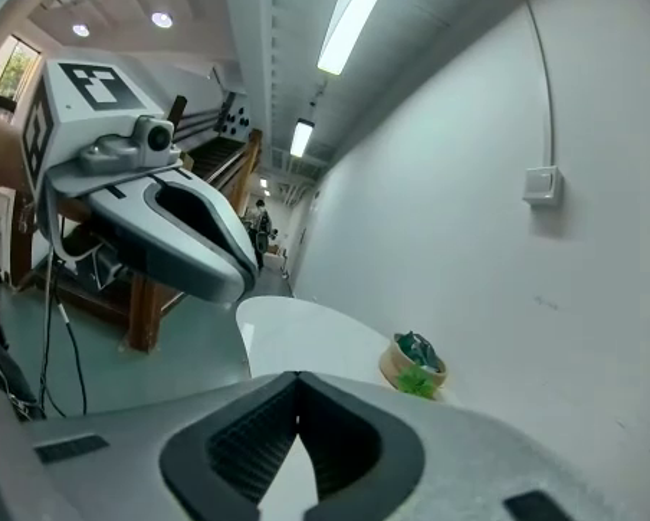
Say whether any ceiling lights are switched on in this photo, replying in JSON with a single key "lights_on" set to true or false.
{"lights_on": true}
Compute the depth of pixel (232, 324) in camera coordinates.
210.3 centimetres
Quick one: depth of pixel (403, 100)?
141.7 centimetres
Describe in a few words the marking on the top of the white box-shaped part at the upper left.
Black-and-white square fiducial marker
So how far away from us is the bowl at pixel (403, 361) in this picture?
50.0 centimetres
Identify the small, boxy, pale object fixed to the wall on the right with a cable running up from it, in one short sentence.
It looks like a wall-mounted electrical switch.
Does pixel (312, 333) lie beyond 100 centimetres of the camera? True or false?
false
